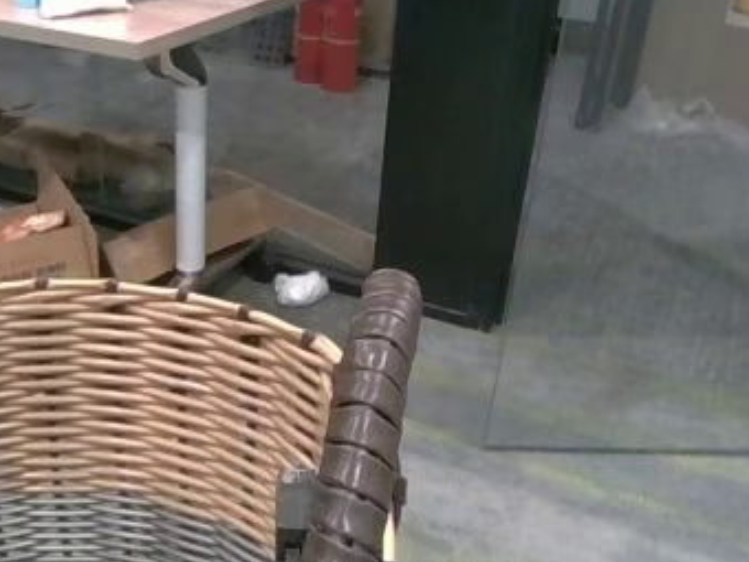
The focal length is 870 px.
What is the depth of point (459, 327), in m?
1.906
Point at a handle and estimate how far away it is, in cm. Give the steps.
Pixel: (357, 479)
Edges: (321, 458), (399, 473)
Span in the image = √((399 - 321)² + (473 - 458)²) = 79 px
Physical span ≈ 1.3 cm
Depth = focal length · physical span / span in the image = 870 · 1.3 / 79 = 14.3 cm
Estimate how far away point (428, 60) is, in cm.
169.2
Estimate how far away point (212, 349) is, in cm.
40.6
